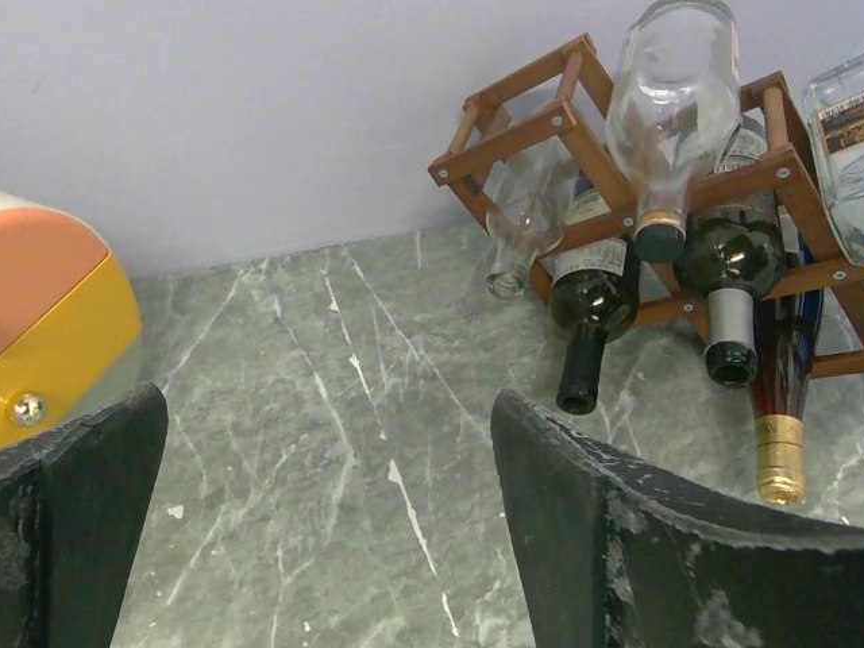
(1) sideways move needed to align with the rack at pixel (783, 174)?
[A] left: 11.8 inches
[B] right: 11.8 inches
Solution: [B] right: 11.8 inches
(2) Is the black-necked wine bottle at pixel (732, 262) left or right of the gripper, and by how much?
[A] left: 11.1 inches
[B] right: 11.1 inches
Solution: [B] right: 11.1 inches
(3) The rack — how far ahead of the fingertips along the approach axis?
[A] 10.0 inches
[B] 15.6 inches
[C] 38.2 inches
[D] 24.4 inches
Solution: [A] 10.0 inches
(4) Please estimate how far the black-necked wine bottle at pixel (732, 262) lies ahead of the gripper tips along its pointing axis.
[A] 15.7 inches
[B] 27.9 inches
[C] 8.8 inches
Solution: [C] 8.8 inches
